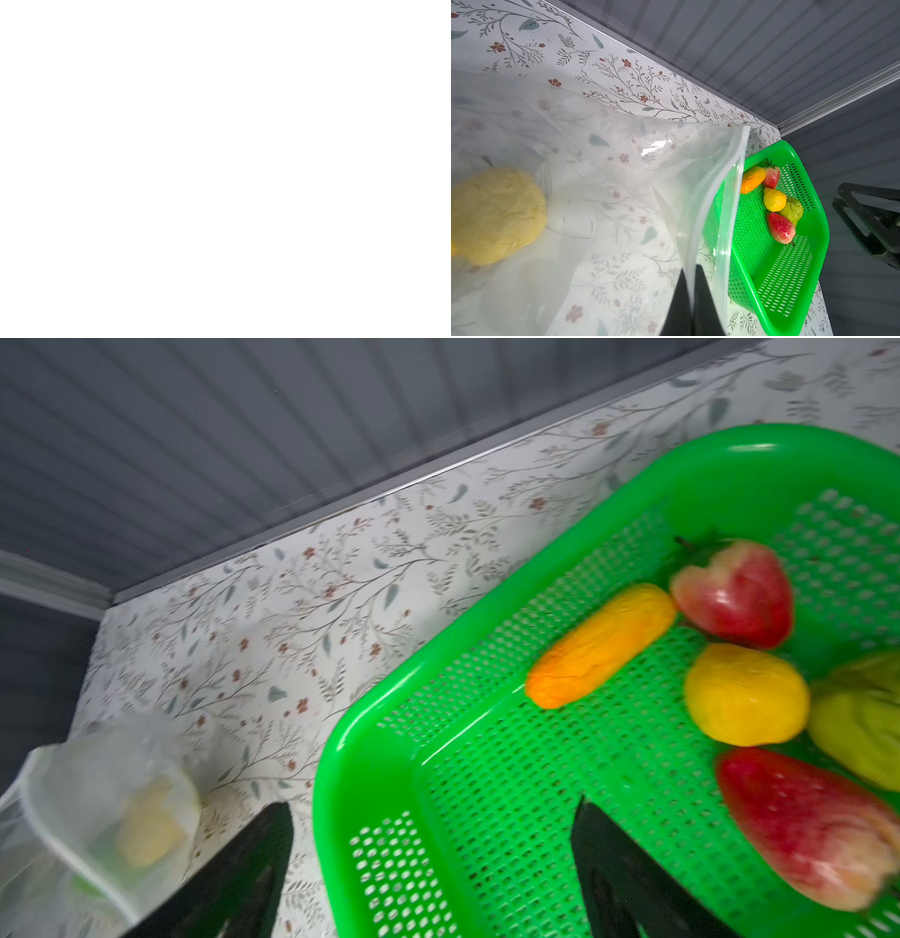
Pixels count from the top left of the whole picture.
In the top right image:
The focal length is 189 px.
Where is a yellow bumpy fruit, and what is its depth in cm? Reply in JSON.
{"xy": [494, 215], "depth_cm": 17.3}
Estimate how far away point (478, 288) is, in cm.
18.1
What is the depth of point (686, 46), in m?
0.454
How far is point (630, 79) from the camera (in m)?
0.375
